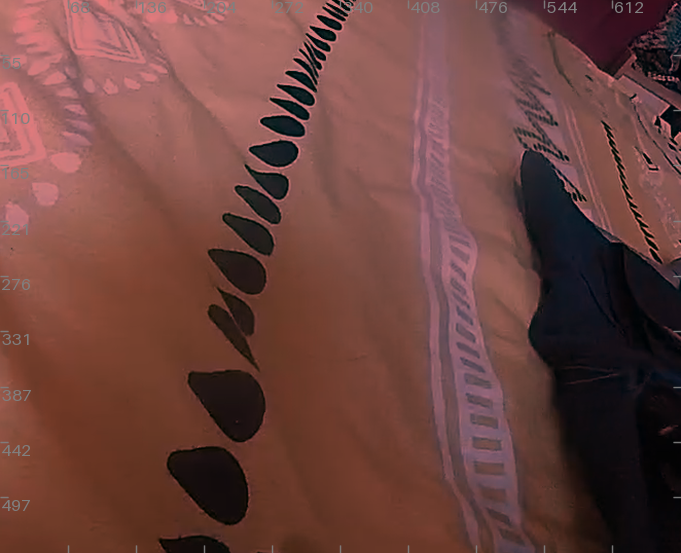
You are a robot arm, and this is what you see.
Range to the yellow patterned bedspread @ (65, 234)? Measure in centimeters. Approximately 15.5 centimeters.
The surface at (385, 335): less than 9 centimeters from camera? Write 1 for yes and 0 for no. 0
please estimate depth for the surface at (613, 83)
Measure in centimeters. Approximately 124.0 centimeters.
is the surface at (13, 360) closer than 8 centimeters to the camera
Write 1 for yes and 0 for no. 0
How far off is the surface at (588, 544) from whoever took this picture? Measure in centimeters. Approximately 17.3 centimeters.
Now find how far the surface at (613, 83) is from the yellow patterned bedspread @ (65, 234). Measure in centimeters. Approximately 132.2 centimeters.
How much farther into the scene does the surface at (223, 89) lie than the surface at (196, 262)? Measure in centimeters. Approximately 8.8 centimeters.
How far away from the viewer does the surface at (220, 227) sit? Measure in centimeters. Approximately 19.6 centimeters.
